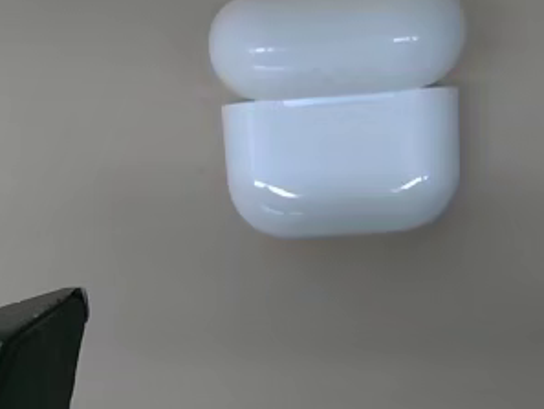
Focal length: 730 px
Given the surface at (391, 118) and the surface at (32, 367), return the one closer to the camera.
The surface at (32, 367).
Quick one: depth of the surface at (59, 318)?
87 mm.
Depth to the surface at (273, 24), please.
138 mm.
Find the real distance, not the image one, between the surface at (402, 140) and the surface at (391, 118).
5 mm.
